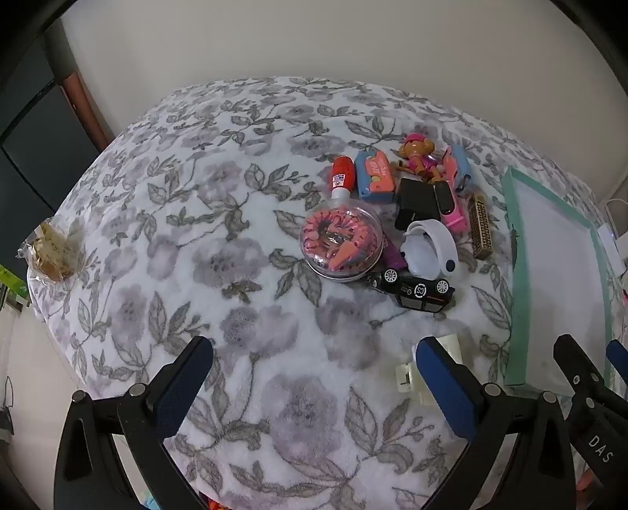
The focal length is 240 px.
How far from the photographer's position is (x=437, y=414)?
0.497 ft

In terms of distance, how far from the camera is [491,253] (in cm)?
19.5

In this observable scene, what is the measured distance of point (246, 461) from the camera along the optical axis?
0.14 metres

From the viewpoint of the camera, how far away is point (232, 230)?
238mm

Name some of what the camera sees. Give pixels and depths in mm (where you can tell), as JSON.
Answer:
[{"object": "black toy car", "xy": [418, 290], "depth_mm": 171}, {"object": "floral blanket", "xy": [196, 243], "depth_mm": 233}, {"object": "clear round case", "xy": [340, 245]}, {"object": "white watch band", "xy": [430, 245]}, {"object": "red-capped bottle", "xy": [342, 177], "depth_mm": 237}]

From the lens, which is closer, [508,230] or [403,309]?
[403,309]

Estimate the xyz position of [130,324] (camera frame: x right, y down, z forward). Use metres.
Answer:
(-0.191, 0.057, 0.195)

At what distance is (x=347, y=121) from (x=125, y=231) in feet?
1.16

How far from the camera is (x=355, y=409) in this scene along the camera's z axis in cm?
16.0

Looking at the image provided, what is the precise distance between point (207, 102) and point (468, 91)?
56.9 cm

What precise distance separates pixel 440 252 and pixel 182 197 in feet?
0.96

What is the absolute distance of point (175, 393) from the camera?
2.75 inches

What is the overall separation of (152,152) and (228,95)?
214 mm

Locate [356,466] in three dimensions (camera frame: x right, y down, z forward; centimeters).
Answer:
(3.4, 15.2, 13.8)

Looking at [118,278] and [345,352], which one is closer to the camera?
[345,352]

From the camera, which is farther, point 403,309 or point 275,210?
point 275,210

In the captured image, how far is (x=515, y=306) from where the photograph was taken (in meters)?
0.18

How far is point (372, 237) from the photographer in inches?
7.48
